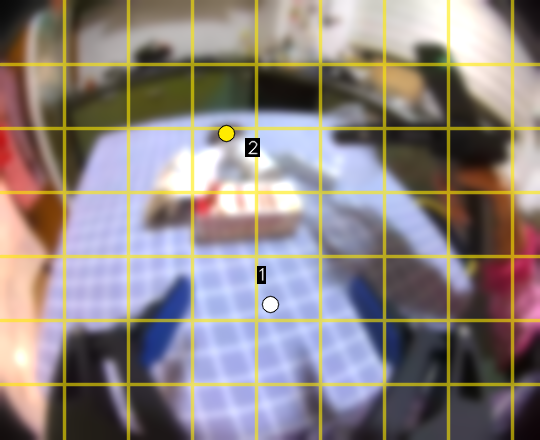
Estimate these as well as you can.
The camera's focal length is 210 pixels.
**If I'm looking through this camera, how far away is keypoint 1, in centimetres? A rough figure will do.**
18

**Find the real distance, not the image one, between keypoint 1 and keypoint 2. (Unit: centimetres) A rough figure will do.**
30

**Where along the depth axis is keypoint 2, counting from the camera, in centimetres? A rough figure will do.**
35

